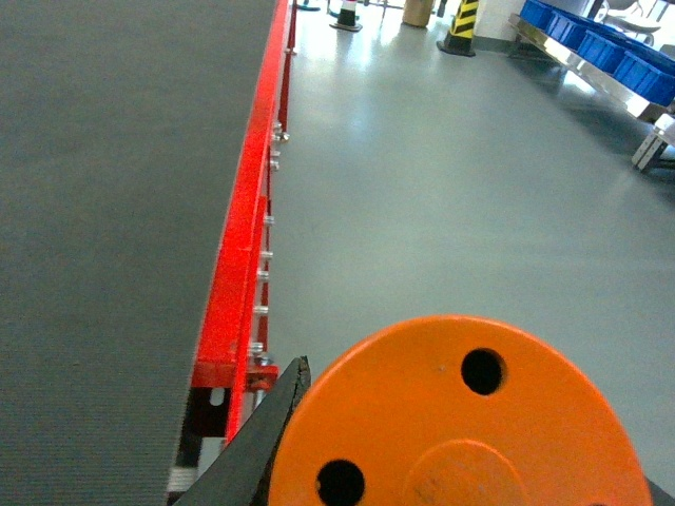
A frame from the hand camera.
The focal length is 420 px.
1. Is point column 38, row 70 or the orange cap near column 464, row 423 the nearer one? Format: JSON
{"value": "orange cap near column 464, row 423"}
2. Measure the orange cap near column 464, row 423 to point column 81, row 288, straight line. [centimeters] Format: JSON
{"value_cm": 36.2}
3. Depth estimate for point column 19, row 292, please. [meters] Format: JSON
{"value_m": 0.330}
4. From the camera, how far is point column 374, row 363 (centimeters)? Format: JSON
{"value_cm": 6.9}
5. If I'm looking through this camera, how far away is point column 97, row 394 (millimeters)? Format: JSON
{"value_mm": 282}
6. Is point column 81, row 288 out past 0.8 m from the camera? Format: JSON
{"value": false}
